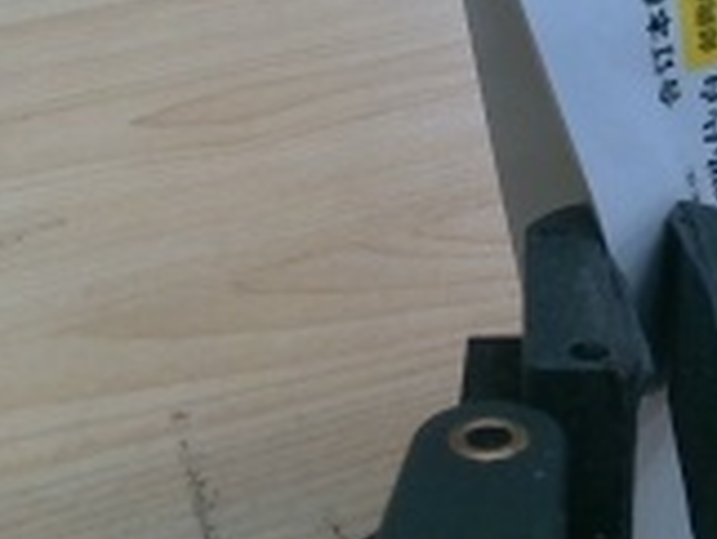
In this image, the depth of the point at (86, 189) is roughly 9 inches.
The distance from the camera to the point at (118, 15) exceeds that to the point at (527, 171) by 6 inches.
The difference in camera distance, the point at (37, 109) minus the point at (549, 501), is 7 inches.
Looking at the point at (202, 95) and the point at (211, 340), what sits nearer the lens is the point at (211, 340).
A straight line from the point at (37, 109) to the point at (549, 501) would be 8 inches long.
